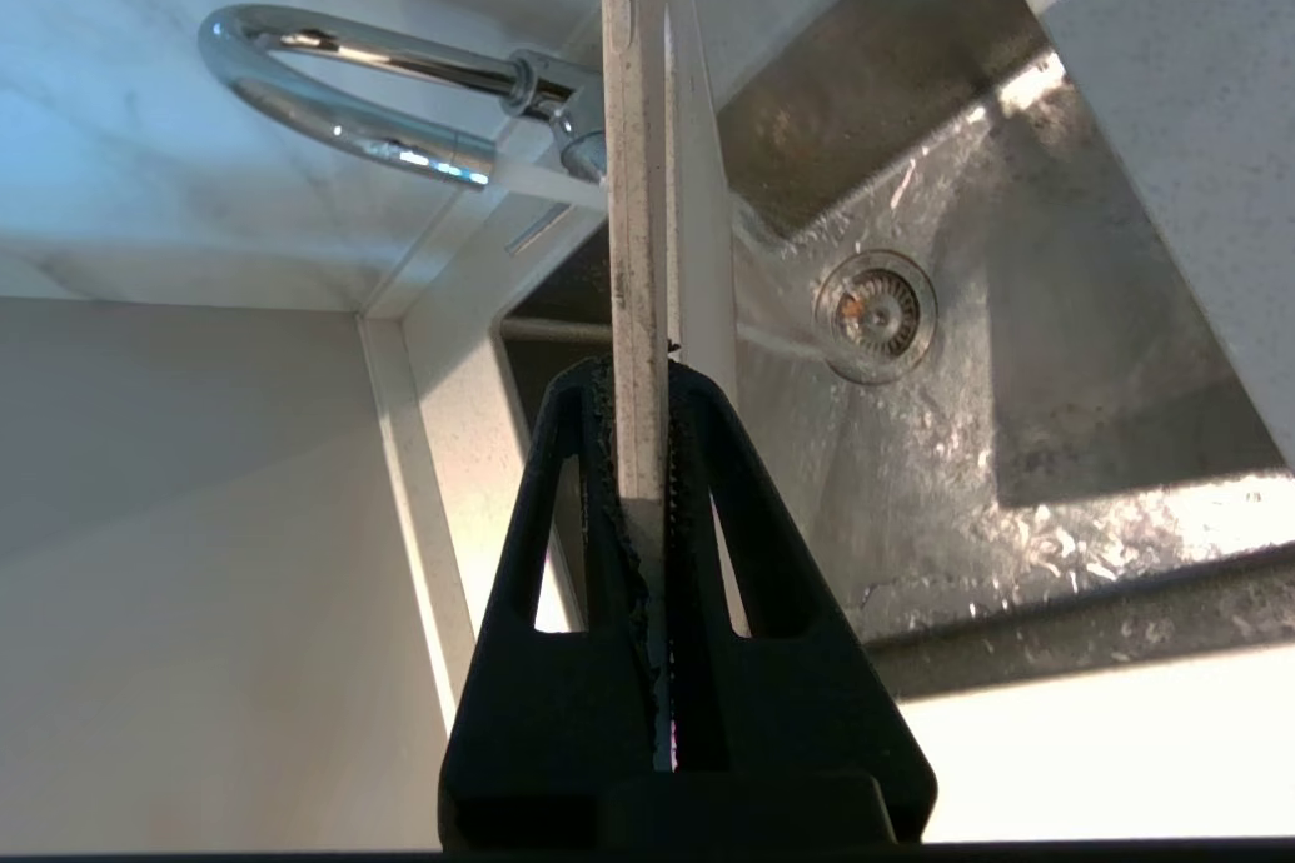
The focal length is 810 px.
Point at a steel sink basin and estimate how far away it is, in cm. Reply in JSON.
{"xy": [1052, 510], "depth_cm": 58.3}
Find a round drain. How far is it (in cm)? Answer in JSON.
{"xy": [875, 298], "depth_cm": 69.4}
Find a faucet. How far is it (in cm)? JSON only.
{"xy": [546, 89], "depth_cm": 54.4}
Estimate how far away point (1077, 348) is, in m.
0.569
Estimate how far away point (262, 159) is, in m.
0.625
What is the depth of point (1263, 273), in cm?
32.5
